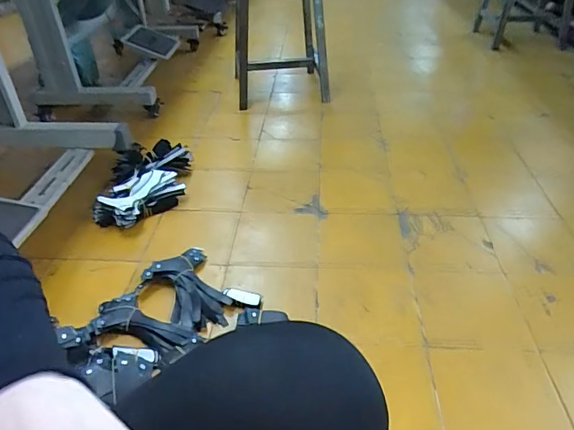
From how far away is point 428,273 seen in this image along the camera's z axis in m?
0.941

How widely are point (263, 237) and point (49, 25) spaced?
37.10 inches

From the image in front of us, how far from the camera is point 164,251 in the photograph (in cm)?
105.5

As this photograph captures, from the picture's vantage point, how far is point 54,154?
1.238m

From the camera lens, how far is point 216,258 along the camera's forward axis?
3.468 ft

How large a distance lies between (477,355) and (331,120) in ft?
2.834

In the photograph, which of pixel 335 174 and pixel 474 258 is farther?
pixel 335 174

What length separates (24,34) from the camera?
1.440m

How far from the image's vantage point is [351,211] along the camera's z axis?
110.5 centimetres

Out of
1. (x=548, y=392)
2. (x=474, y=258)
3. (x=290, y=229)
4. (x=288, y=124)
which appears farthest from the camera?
(x=288, y=124)

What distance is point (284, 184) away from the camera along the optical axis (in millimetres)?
1200

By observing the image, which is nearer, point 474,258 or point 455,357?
point 455,357

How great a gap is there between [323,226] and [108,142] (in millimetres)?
625

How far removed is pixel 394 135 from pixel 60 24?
1.051 meters

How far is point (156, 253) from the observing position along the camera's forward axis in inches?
41.29

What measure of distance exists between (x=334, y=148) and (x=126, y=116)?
677 millimetres

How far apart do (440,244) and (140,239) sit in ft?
2.241

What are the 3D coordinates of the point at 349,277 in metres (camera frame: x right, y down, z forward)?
(0.133, 0.133, 0.970)

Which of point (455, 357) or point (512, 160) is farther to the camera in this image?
point (512, 160)

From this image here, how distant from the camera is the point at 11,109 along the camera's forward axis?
1.194 m

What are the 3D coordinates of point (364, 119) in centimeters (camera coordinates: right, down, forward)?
(24.6, -30.3, 144.3)

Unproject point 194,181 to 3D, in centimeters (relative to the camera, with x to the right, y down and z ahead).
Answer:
(-24.3, -8.8, 120.7)

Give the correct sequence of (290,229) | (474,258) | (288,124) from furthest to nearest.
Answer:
(288,124)
(290,229)
(474,258)
